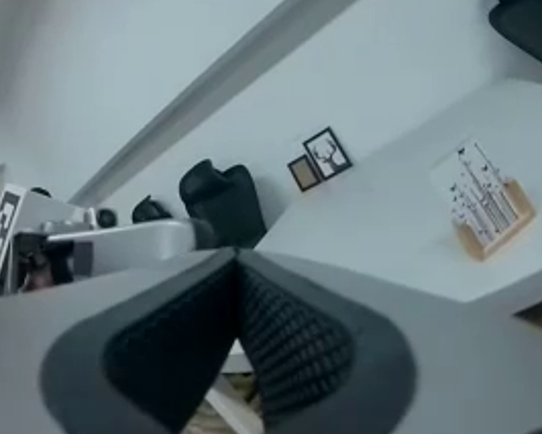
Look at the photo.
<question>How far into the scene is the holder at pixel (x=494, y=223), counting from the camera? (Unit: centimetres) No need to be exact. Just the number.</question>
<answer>37</answer>
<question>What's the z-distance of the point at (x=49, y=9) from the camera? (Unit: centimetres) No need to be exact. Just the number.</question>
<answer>149</answer>
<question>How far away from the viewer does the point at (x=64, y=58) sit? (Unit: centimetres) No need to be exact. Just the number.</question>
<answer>161</answer>
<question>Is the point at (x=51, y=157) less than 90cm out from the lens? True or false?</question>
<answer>false</answer>
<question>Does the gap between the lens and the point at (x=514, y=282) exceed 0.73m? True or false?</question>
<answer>false</answer>
